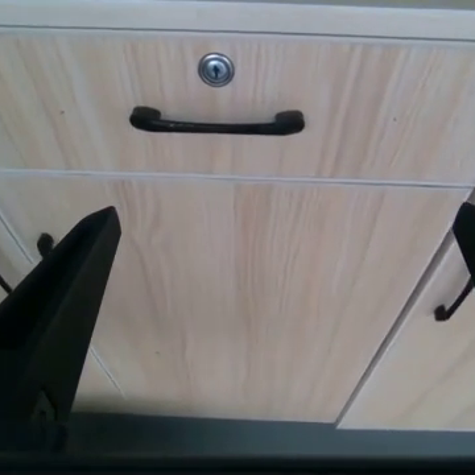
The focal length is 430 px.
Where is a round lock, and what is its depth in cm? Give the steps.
Location: (217, 69)
Edges: (198, 69), (232, 69)
Size in the image = 232 − 198 = 34 px
Physical size ≈ 2.0 cm
Depth = focal length × physical size ÷ size in the image = 430 × 2.0 ÷ 34 = 25.3 cm
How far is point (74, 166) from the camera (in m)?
0.315
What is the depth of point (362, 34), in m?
0.234
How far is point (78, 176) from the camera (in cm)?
32.4
